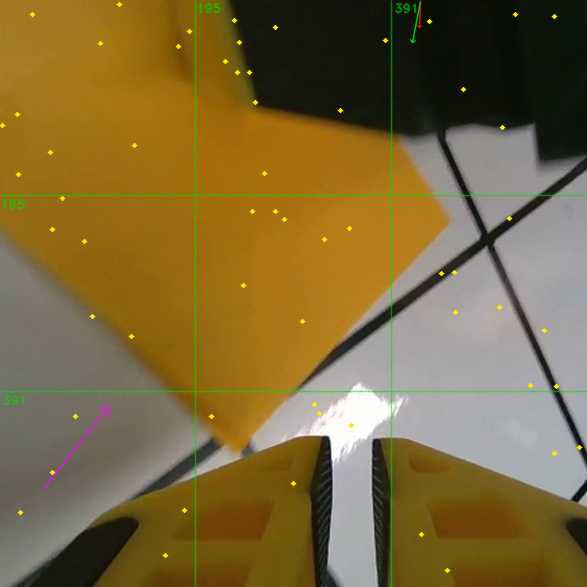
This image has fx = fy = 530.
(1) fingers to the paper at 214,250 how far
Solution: ~6.4 cm.
